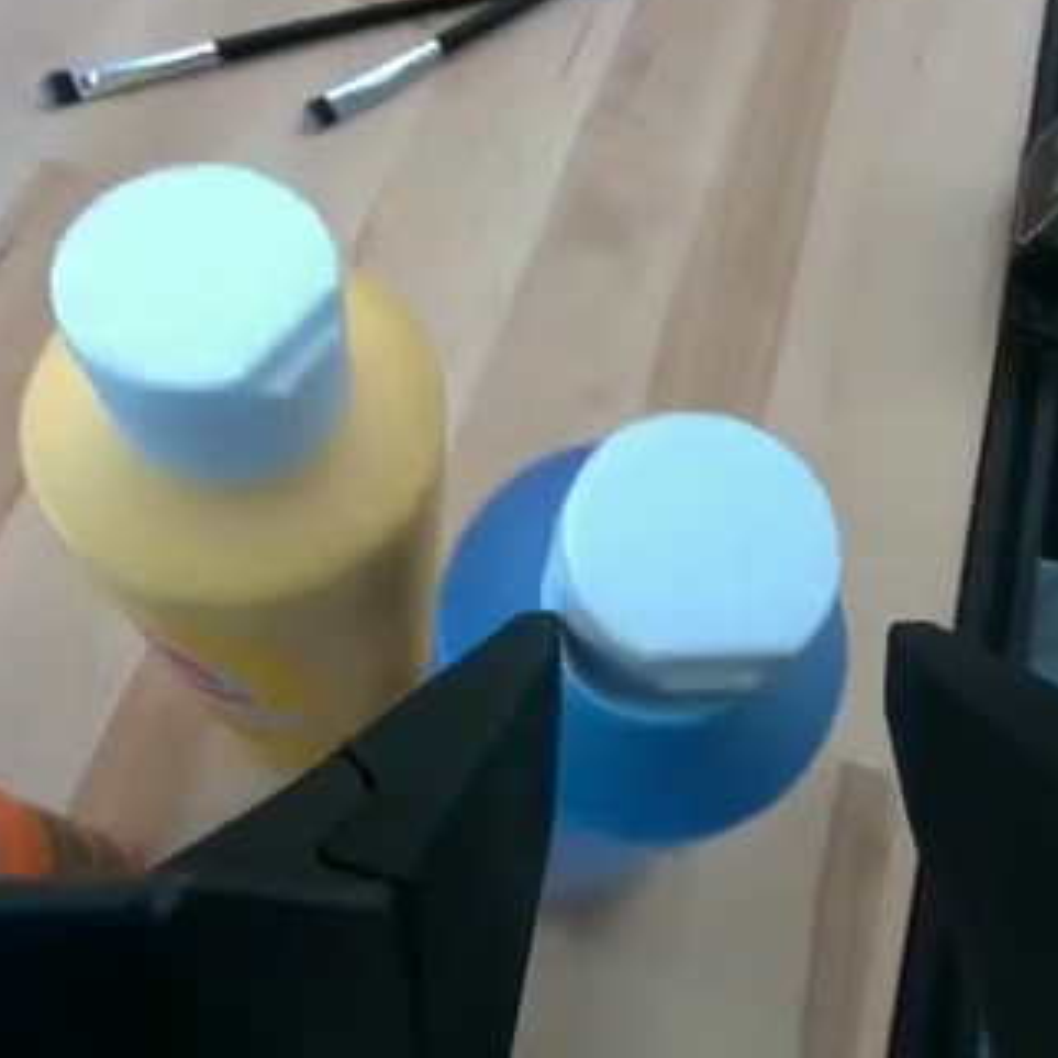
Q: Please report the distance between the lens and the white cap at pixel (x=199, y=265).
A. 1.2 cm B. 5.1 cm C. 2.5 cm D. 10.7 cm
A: D
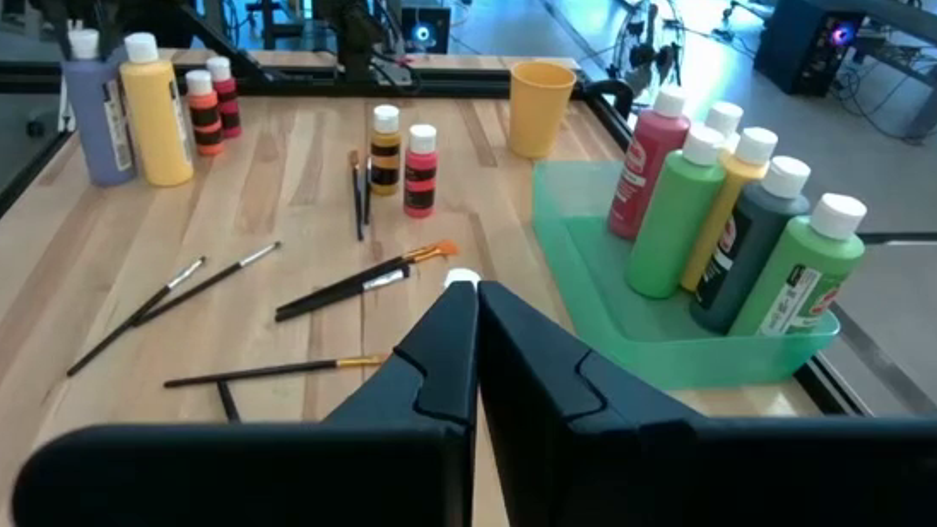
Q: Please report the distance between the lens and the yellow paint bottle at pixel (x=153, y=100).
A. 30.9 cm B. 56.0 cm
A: B
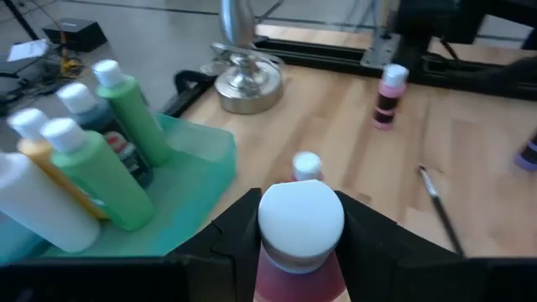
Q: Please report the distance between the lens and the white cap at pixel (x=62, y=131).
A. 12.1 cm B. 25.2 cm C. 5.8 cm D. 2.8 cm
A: B
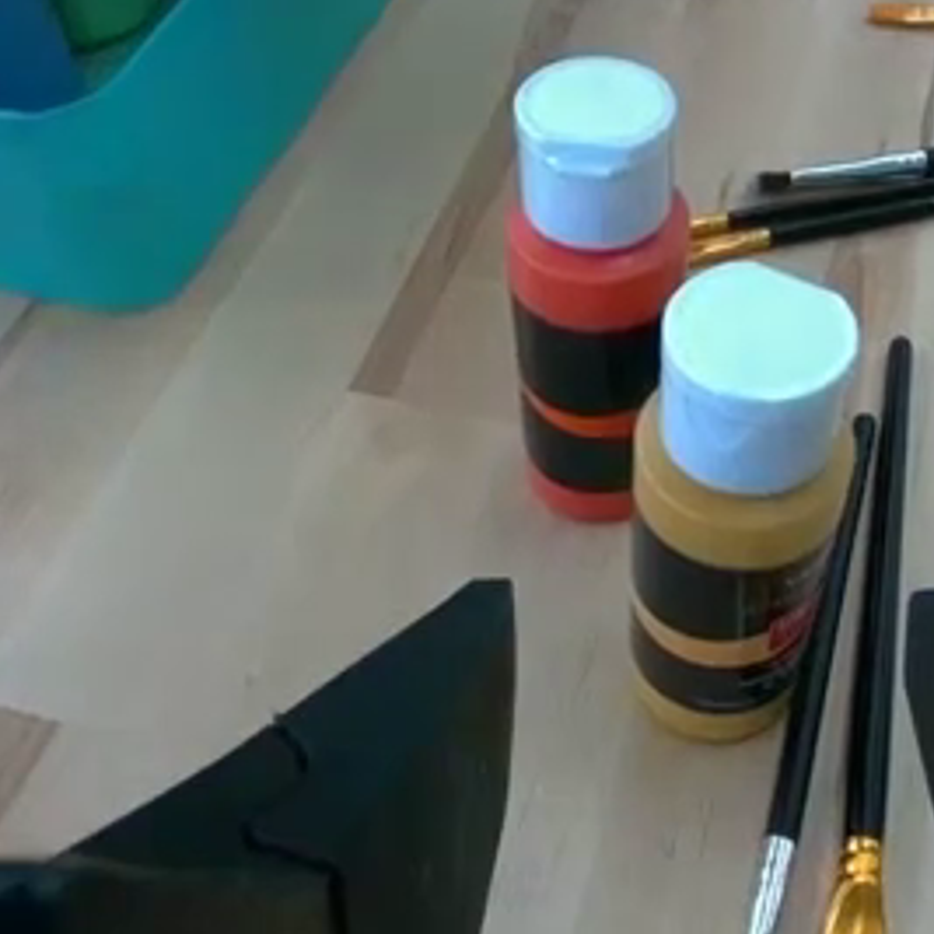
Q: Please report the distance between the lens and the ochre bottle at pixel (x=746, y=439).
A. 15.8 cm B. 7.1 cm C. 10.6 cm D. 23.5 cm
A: A
